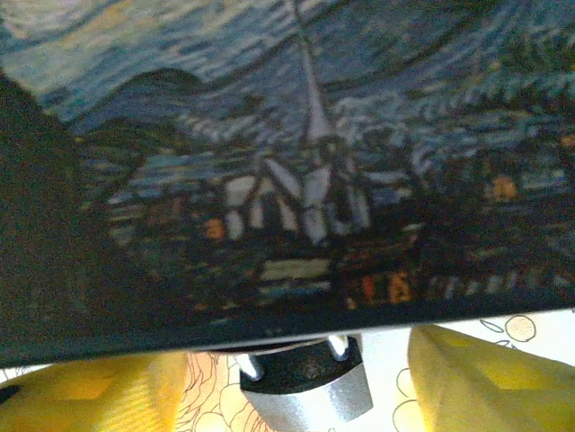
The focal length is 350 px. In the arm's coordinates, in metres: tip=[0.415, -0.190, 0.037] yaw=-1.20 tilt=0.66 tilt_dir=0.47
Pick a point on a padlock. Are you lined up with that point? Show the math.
Padlock: at (306, 397)
Going straight down, the gripper lands at: (297, 344)
Error right in the picture ≈ 0.002 m
Error up in the picture ≈ -0.011 m
Picture right, in the arm's axes = (cos(yaw), sin(yaw)) = (cos(-1.20), sin(-1.20)) = (0.362, -0.932)
Picture up, in the arm's axes = (-sin(yaw), cos(yaw)) = (0.932, 0.362)
Move = error right · picture right + error up · picture up = 0.002 · (0.362, -0.932) + (-0.011) · (0.932, 0.362) = (-0.010, -0.006) m
Goal = tip + move = (0.415, -0.190) + (-0.010, -0.006) = (0.405, -0.196) m
Distance to move = √((-0.010)² + (-0.006)²) = 0.012 m
Lined up (within 0.02 m)? 0.012 < 0.02, so yes
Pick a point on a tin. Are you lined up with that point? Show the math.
Tin: at (296, 163)
Going straight down, the gripper lands at: (297, 344)
Error right in the picture ≈ 0.004 m
Error up in the picture ≈ 0.030 m
Picture right, in the arm's axes = (cos(yaw), sin(yaw)) = (cos(-1.20), sin(-1.20)) = (0.362, -0.932)
Picture up, in the arm's axes = (-sin(yaw), cos(yaw)) = (0.932, 0.362)
Move = error right · picture right + error up · picture up = 0.004 · (0.362, -0.932) + 0.030 · (0.932, 0.362) = (0.029, 0.007) m
Goal = tip + move = (0.415, -0.190) + (0.029, 0.007) = (0.444, -0.183) m
Distance to move = √(0.029² + 0.007²) = 0.030 m
Lined up (within 0.02 m)? 0.030 ≥ 0.02, so no
